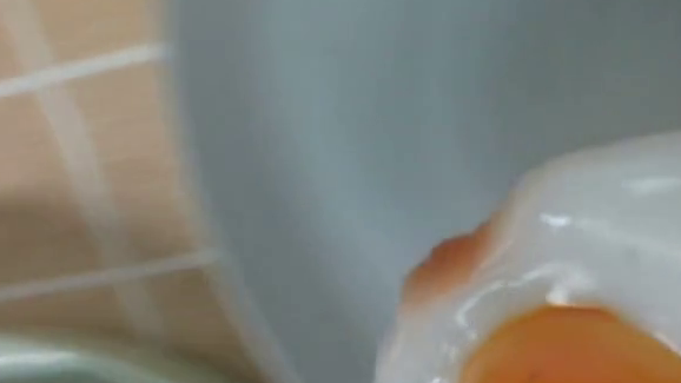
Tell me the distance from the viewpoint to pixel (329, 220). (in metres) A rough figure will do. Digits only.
0.19
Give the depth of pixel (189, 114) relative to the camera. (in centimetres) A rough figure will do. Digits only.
18
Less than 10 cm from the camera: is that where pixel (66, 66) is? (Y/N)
N
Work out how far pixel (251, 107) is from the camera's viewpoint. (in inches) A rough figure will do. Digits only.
7
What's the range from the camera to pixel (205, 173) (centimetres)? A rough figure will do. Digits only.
19
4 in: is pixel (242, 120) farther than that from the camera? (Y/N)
Y
